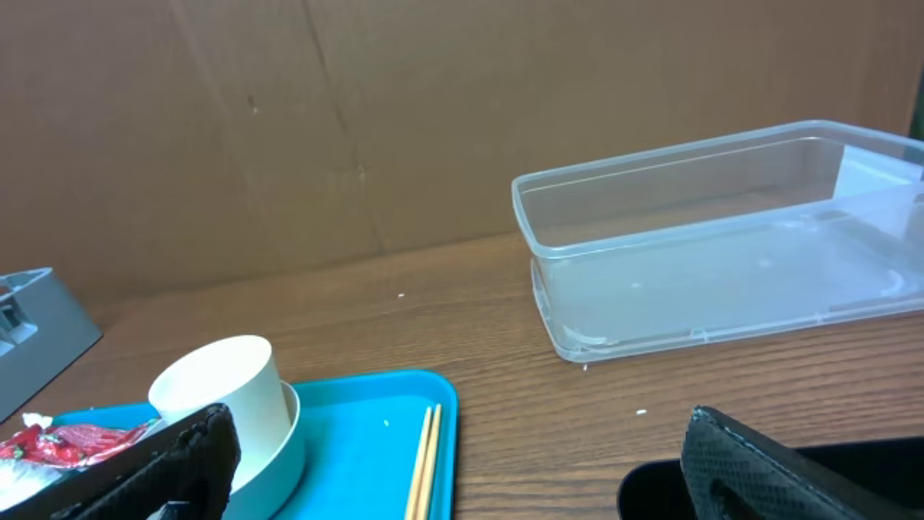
Would you be wrong to say the white cup is in neither the centre nor the right of the picture?
(A) no
(B) yes
(A) no
Say the white cup is blown rightward. Does it drift toward the edge or the middle of the image?
(A) the middle
(B) the edge
(A) the middle
Would panning the wrist camera slightly left bring the white bowl near 257,499 nearer the image centre?
(A) no
(B) yes
(B) yes
